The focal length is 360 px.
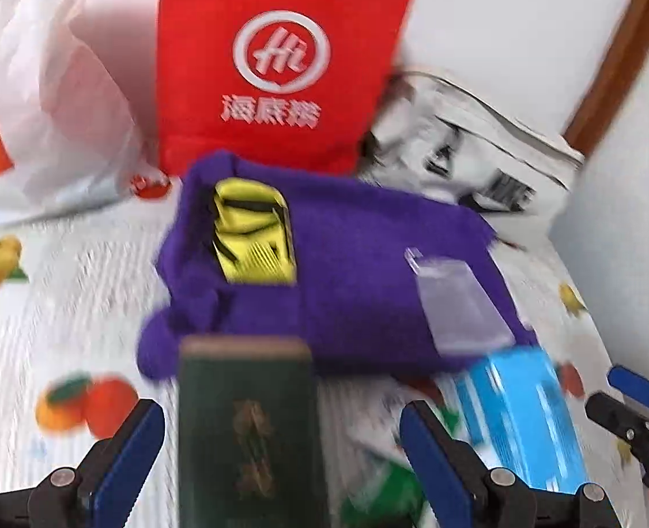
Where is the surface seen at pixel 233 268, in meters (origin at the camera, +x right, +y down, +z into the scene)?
(-0.073, 0.003, 0.277)

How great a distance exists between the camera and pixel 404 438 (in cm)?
10.6

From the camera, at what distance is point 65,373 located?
0.199 m

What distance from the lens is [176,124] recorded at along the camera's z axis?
32.1 centimetres

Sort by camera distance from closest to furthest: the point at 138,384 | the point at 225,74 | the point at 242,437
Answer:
the point at 242,437 → the point at 138,384 → the point at 225,74

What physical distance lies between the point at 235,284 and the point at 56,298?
158mm

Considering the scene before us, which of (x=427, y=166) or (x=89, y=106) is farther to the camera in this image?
(x=427, y=166)

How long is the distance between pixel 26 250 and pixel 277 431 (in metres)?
0.290

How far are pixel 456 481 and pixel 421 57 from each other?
51.8cm

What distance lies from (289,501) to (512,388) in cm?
19.6

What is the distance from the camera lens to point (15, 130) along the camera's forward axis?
0.578ft

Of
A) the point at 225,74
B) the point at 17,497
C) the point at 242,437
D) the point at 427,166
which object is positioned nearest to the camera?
the point at 17,497

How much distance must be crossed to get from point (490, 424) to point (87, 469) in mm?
281

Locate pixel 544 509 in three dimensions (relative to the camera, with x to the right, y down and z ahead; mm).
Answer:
(57, 56, 58)

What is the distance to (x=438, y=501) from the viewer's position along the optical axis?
0.076 m

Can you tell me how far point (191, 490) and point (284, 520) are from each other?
0.048 metres

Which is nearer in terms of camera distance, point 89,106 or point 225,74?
point 89,106

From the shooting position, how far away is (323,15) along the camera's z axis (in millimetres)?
265

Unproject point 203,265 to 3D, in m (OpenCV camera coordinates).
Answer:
(-0.096, 0.000, 0.270)

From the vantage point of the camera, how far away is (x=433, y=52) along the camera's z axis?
0.431 m

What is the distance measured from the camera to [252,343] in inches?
7.78

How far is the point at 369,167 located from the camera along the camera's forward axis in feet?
1.558

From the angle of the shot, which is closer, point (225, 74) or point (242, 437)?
point (242, 437)
